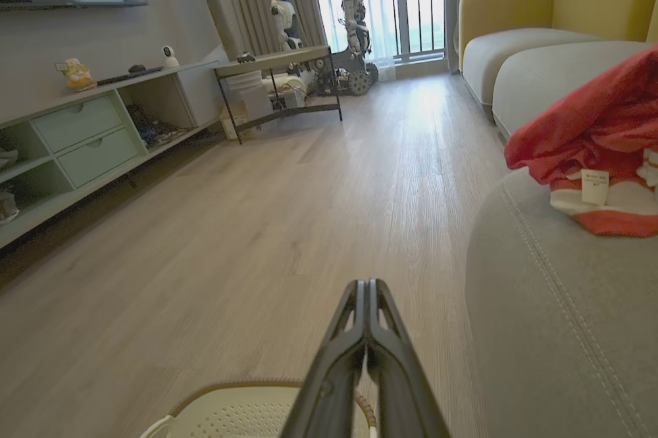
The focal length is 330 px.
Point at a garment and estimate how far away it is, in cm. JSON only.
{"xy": [652, 110], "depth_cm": 23.9}
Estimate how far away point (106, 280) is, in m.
1.075
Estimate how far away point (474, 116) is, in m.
1.914
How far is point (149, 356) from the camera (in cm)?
75.7
